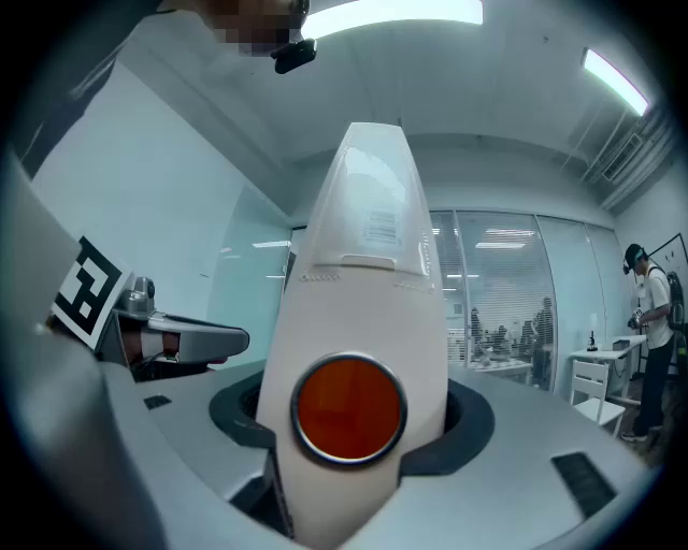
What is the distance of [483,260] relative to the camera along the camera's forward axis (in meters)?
1.288

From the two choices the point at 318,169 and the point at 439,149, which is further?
the point at 318,169

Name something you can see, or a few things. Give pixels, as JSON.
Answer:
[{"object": "round orange sticker", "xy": [348, 407]}]

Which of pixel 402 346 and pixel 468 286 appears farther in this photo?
pixel 468 286

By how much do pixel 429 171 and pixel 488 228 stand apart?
1011 millimetres

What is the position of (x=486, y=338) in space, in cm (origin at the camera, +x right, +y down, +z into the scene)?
(122.6, 55.9, 110.7)

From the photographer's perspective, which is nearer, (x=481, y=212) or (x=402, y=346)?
(x=402, y=346)

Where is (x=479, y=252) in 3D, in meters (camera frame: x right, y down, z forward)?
(1.302, -0.218, 1.315)

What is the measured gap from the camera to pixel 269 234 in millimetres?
1732

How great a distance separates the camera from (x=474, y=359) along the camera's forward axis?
1096mm

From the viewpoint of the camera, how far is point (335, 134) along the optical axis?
5.710 feet

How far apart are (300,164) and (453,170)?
2.228 metres

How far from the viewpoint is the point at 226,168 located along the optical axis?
1132 millimetres

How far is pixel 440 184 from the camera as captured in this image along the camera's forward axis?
163.2 cm

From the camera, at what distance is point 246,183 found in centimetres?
137.2

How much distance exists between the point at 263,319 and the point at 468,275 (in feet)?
7.001

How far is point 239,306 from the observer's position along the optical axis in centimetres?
136.2

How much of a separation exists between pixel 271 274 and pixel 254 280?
257mm
